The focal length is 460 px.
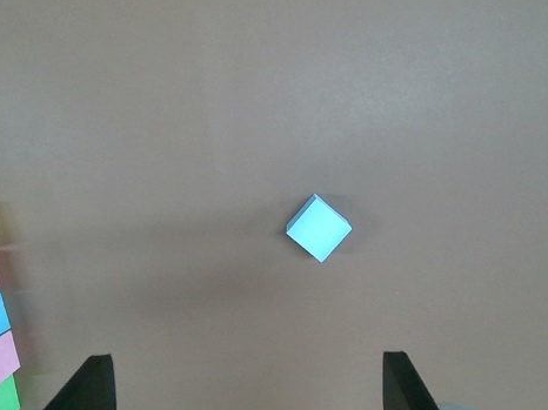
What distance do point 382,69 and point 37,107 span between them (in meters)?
0.483

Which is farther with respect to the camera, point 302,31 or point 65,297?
point 65,297

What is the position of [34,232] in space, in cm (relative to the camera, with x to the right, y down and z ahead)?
(-34.9, 3.9, 66.5)

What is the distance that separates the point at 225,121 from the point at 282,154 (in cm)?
9.1

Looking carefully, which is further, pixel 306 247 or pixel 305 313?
pixel 305 313

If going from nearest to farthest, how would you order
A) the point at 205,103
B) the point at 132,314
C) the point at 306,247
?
the point at 306,247 < the point at 205,103 < the point at 132,314

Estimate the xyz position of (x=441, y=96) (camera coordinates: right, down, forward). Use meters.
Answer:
(0.225, -0.146, 0.604)

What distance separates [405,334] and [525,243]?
20.9cm

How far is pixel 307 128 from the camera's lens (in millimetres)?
621

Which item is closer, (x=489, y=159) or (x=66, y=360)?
(x=489, y=159)

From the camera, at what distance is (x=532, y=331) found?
64.1 centimetres

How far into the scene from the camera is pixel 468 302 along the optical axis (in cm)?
64.1

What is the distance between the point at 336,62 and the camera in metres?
0.606

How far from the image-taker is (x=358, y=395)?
0.671 meters

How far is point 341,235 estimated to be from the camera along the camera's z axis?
578mm

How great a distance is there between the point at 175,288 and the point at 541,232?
52.0 centimetres

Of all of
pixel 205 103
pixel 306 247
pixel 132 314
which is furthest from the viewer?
pixel 132 314

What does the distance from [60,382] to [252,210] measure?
397 mm

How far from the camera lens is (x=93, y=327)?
68.0 cm

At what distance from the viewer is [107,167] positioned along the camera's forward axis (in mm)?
645

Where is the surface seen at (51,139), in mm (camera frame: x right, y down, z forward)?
(-316, -94, 644)

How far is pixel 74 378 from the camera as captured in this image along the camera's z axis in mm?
135

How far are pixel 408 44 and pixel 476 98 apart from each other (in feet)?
0.384
